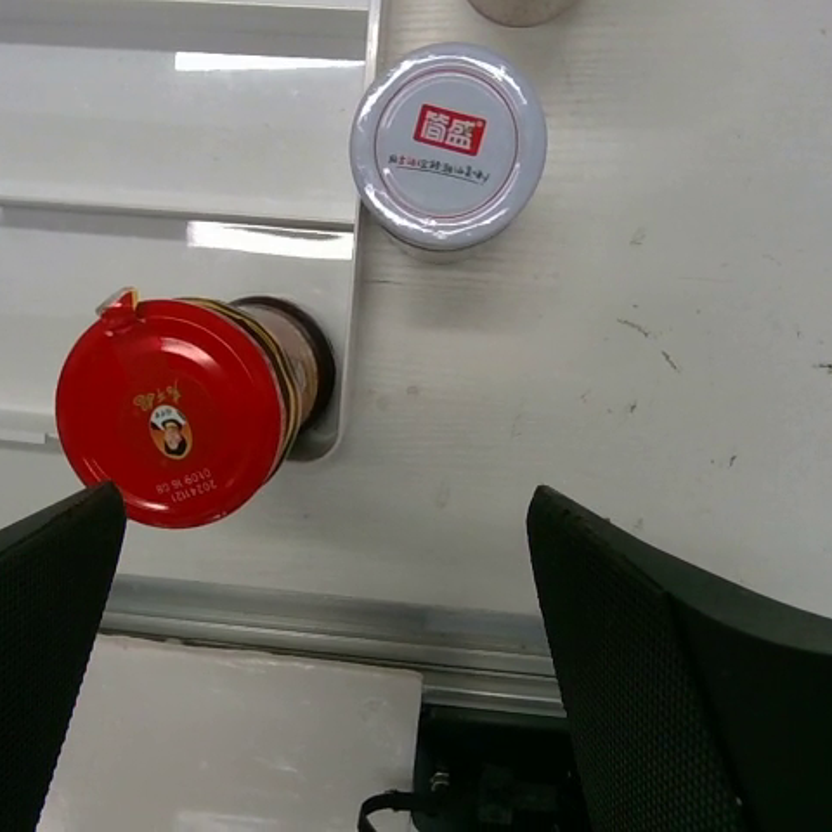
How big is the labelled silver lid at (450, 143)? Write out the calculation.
True span ≈ 6.1 cm
Edge pixels: (376, 218), (521, 74)
Apparent span = √((521 - 376)² + (218 - 74)²) = 204 px
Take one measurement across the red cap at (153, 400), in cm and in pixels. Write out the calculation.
True span ≈ 6.2 cm
Edge pixels: (75, 347), (266, 477)
Apparent span = √((266 - 75)² + (477 - 347)²) = 231 px
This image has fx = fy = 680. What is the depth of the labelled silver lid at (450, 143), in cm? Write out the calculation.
Depth = focal length × true span / apparent span = 680 × 6.1 / 204 = 20.3 cm
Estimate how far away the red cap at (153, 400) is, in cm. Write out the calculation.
Depth = focal length × true span / apparent span = 680 × 6.2 / 231 = 18.3 cm
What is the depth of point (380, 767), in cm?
34.8
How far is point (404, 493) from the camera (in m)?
0.329
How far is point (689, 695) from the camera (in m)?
0.079
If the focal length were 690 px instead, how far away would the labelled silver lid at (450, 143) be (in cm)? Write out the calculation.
Depth = focal length × true span / apparent span = 690 × 6.1 / 204 = 20.6 cm
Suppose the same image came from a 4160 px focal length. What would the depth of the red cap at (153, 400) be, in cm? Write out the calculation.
Depth = focal length × true span / apparent span = 4160 × 6.2 / 231 = 111.7 cm
